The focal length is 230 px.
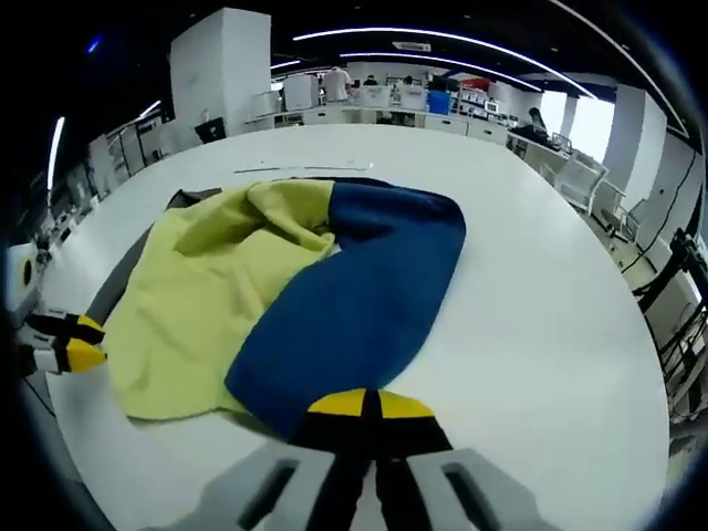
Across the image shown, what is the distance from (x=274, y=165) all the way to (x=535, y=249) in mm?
453

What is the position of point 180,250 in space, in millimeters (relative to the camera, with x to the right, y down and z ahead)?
(-200, -34, 192)

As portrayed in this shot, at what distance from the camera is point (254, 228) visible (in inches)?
8.10

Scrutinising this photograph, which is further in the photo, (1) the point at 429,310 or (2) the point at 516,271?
(2) the point at 516,271

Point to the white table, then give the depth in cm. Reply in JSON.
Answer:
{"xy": [552, 331], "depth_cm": 13.4}

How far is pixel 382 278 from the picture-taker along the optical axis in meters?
0.15

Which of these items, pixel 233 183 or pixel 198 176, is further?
pixel 198 176

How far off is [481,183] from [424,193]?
215 millimetres

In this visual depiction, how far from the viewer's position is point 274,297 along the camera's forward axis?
0.514 ft

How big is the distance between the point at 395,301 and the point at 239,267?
13.3 centimetres

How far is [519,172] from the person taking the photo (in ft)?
1.43

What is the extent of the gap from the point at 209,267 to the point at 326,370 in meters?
0.15

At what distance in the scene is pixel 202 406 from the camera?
10.0cm

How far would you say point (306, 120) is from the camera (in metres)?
1.83

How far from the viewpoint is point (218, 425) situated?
0.313 feet

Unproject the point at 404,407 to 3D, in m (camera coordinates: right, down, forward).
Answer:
(0.017, 0.054, 0.089)

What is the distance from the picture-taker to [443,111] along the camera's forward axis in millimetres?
1632

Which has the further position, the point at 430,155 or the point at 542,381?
the point at 430,155
